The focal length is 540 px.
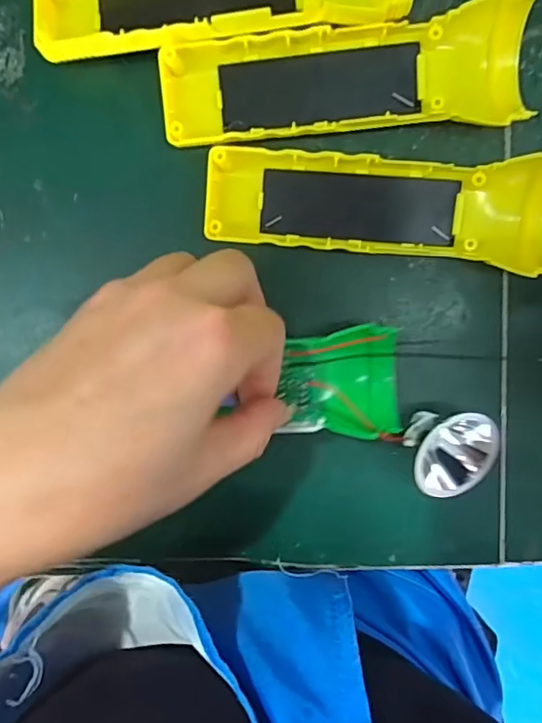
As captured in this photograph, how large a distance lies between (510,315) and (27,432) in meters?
0.223

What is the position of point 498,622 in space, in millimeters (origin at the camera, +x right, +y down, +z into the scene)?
(477, 547, 1116)

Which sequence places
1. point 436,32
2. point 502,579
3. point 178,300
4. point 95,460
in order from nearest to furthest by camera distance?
point 95,460 < point 178,300 < point 436,32 < point 502,579

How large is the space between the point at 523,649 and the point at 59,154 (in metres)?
1.252

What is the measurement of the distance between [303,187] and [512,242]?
17.1cm

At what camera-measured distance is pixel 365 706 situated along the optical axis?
0.526ft

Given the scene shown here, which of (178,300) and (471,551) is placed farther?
(471,551)

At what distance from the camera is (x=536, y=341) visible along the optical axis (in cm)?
26.4

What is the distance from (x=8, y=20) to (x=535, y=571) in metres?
1.213

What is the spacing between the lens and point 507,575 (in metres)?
1.117

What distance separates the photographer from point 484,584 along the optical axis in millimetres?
1126

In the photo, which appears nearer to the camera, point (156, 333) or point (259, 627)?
point (156, 333)

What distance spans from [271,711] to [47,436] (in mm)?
109

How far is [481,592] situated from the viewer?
1120mm

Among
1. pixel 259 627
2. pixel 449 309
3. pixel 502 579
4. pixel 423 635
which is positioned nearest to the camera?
pixel 259 627

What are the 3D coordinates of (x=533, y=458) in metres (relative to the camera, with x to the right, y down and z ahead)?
(0.135, 0.050, 0.275)

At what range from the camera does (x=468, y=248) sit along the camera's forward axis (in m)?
0.242

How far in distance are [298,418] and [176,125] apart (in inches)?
5.64

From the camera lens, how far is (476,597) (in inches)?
44.22

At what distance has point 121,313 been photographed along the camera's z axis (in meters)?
0.170

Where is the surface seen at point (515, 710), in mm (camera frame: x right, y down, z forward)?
(495, 709, 1078)

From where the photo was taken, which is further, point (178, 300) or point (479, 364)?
point (479, 364)

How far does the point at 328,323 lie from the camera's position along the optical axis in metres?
0.275
